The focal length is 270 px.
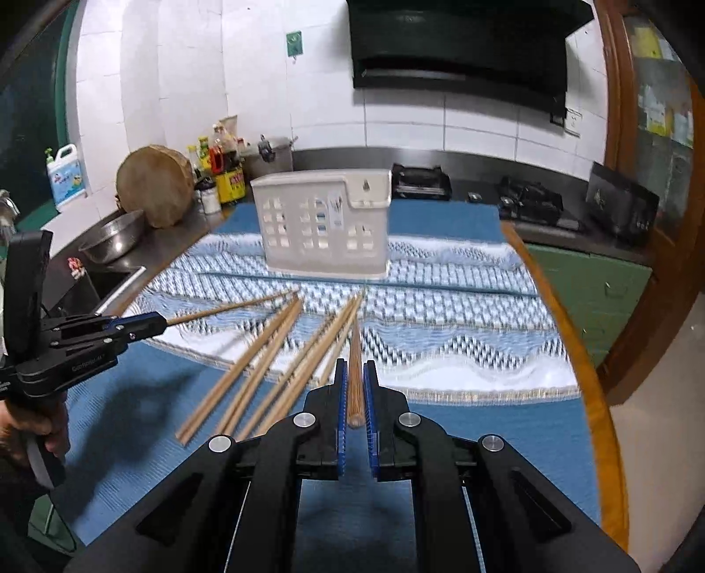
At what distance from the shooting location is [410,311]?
333 millimetres

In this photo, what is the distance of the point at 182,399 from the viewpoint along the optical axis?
0.24 m

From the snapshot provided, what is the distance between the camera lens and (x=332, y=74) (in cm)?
83.4

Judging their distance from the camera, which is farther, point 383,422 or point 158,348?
point 158,348

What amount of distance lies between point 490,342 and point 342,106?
109.0 cm

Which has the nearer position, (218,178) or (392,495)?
(392,495)

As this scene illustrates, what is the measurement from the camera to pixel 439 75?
0.73m

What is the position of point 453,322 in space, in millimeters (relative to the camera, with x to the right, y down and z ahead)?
(124, 28, 312)

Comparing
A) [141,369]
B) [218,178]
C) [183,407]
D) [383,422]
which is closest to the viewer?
[383,422]

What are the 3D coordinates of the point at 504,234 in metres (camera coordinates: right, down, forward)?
(0.329, -0.140, 0.506)

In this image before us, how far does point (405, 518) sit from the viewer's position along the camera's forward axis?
0.498 feet

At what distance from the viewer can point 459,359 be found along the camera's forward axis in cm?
26.9

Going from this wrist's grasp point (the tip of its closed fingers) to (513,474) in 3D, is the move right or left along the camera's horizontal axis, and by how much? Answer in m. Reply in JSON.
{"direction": "right", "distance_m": 0.042}

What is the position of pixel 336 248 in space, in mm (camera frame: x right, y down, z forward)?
(-20, -70, 370)

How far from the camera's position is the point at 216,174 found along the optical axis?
0.77 meters

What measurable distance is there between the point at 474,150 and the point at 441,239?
765 millimetres

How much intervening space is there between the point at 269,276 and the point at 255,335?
0.13 m

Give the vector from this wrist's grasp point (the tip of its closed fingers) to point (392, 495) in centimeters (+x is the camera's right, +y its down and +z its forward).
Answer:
(3.1, 11.5, 4.0)

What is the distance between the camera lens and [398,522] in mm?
150

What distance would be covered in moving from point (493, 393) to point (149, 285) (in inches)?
22.45

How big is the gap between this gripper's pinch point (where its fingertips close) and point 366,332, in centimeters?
18.1

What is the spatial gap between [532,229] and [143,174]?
1213 mm

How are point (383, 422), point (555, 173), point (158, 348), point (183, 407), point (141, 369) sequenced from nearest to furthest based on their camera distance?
point (383, 422), point (183, 407), point (141, 369), point (158, 348), point (555, 173)

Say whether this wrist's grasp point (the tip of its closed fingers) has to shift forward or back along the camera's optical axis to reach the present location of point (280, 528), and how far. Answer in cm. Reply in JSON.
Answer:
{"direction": "back", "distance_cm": 8.8}

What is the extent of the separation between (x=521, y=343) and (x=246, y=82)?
139.1 centimetres

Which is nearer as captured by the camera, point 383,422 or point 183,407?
point 383,422

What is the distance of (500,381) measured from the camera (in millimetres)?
240
